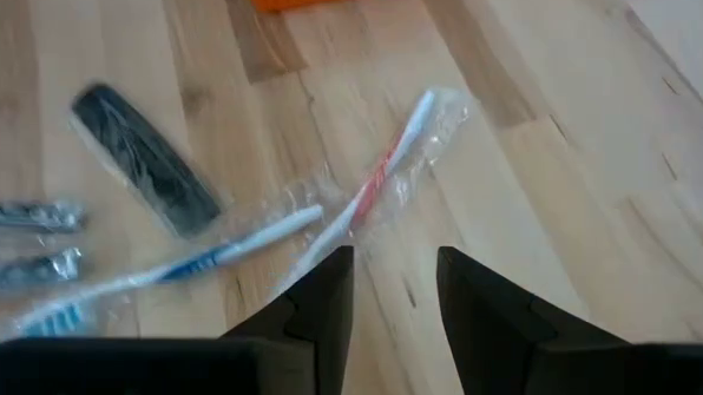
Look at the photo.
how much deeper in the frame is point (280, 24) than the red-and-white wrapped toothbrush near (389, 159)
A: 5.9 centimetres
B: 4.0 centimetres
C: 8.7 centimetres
B
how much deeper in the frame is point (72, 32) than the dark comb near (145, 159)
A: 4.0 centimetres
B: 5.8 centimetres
A
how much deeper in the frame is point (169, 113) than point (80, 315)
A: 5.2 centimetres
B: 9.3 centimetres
A
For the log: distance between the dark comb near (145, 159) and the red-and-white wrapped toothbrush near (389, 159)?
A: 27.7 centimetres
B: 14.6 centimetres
B
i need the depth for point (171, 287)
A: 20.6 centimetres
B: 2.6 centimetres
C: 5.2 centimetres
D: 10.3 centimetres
A
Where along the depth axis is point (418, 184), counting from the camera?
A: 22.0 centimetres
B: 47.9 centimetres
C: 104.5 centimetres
A
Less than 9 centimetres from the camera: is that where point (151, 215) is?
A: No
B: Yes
A
